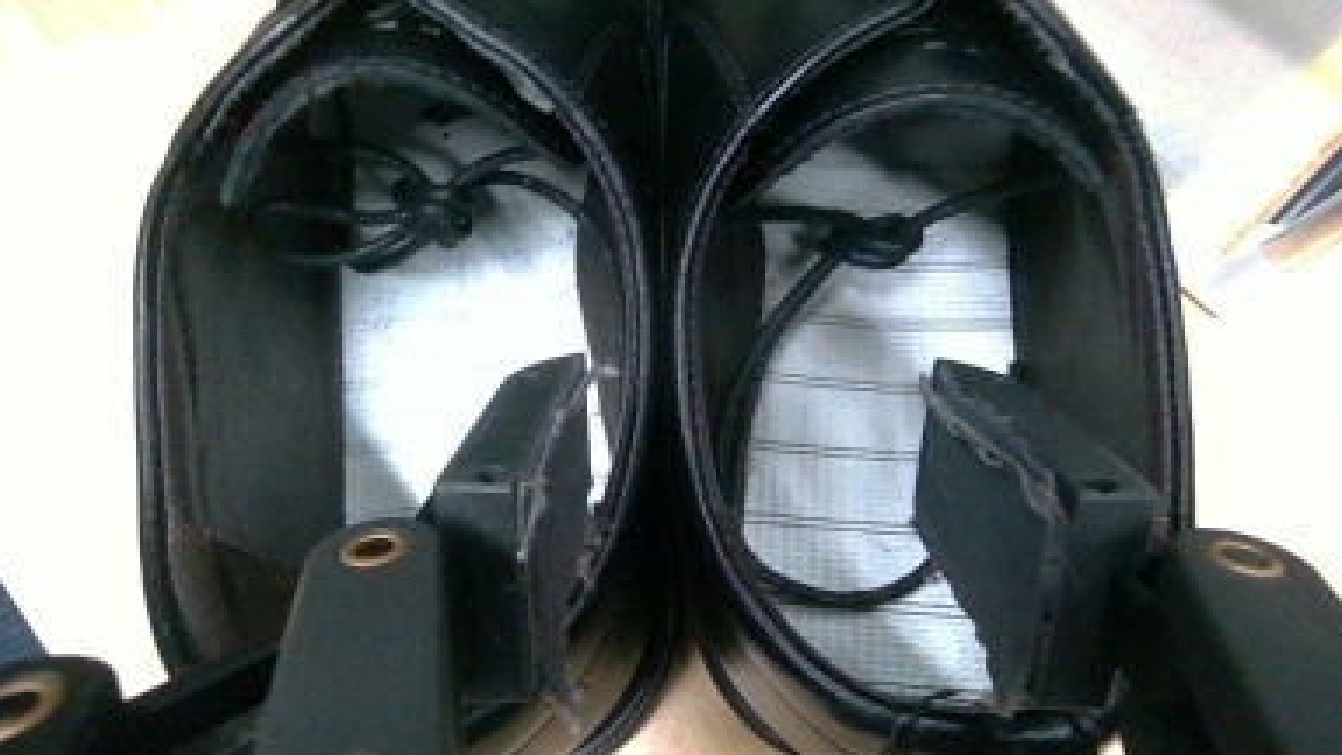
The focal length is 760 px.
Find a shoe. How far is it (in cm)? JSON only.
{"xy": [889, 183], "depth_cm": 19.3}
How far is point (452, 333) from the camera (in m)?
0.193
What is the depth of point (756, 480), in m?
0.178
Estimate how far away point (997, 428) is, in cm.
8.5
